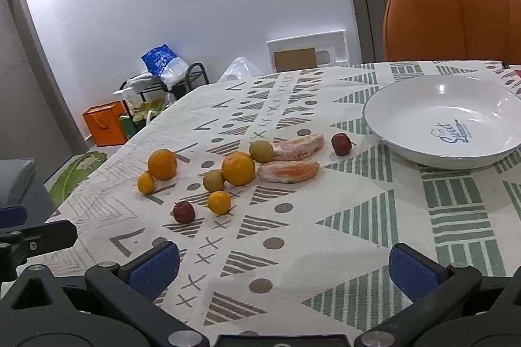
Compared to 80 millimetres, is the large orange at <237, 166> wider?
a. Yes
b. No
b. No
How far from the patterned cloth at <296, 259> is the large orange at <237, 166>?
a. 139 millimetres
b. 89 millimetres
a. 139 millimetres
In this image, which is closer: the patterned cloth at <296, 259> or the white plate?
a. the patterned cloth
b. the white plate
a. the patterned cloth
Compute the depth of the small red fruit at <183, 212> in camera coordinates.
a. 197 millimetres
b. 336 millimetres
b. 336 millimetres
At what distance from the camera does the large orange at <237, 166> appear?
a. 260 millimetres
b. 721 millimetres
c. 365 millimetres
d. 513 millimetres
c. 365 millimetres
